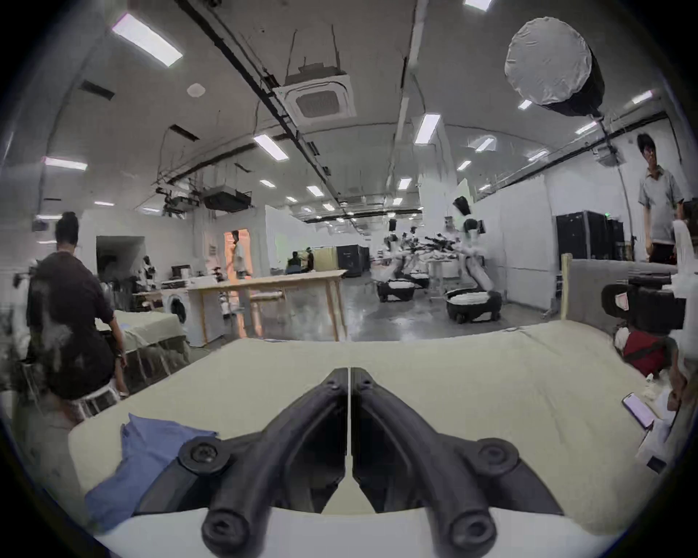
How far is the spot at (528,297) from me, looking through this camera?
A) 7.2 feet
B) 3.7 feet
A
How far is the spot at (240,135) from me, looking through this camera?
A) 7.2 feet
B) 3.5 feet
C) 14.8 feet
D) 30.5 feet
C
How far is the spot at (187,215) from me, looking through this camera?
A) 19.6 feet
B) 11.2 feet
A
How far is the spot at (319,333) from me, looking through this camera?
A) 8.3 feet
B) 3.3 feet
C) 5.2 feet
A
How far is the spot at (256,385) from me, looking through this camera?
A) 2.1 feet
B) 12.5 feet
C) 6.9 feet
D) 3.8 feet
A
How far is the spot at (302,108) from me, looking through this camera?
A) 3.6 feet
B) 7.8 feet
B
